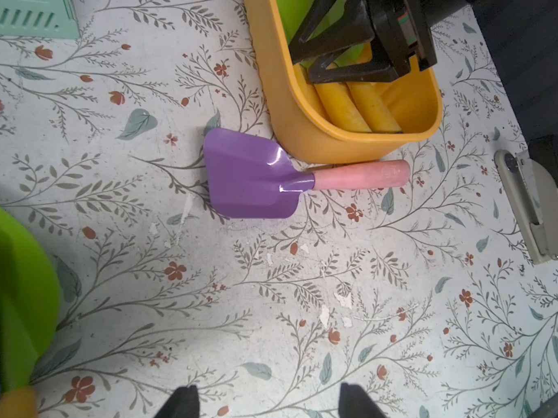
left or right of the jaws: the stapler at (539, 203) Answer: right
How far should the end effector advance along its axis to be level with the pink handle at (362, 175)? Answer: around 19.5 cm
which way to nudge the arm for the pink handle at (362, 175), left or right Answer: right
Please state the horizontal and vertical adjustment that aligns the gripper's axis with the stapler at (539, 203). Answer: 35.3 cm right, 2.6 cm down
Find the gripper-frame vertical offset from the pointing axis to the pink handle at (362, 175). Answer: 2.6 cm up
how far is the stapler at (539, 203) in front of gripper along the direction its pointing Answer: around 27.2 cm
